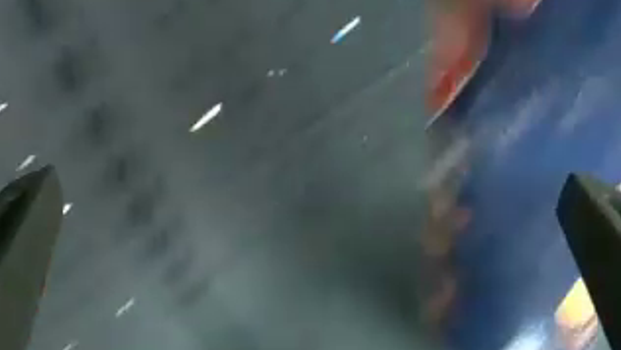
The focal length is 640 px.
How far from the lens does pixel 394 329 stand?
0.925 ft

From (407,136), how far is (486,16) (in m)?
0.210

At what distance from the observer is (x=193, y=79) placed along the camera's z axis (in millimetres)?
253

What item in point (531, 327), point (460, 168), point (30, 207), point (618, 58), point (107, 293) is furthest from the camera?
point (107, 293)

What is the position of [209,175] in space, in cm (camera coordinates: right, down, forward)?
(-4.5, 0.1, 28.3)

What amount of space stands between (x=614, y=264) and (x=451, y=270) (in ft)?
0.348

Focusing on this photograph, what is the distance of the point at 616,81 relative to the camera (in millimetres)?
146

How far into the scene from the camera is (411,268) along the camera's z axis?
0.302 m

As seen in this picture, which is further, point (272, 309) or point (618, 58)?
point (272, 309)

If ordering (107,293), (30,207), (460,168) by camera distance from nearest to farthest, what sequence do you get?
(30,207) → (460,168) → (107,293)

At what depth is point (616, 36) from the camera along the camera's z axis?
13.8cm

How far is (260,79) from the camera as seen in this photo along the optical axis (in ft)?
0.900

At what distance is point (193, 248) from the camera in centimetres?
29.9

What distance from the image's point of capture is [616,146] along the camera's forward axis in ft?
0.524

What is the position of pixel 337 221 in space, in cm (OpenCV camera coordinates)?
(1.3, 2.4, 32.3)

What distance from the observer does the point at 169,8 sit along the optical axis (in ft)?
0.756

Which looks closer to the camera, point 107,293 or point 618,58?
point 618,58

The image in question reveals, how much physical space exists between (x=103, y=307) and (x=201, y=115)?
0.098m

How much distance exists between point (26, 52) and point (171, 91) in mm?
58

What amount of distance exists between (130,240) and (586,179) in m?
0.198

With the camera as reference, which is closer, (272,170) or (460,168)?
(460,168)

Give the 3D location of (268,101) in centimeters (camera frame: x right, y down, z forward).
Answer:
(-1.9, -3.1, 28.3)

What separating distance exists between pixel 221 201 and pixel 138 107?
0.227 ft
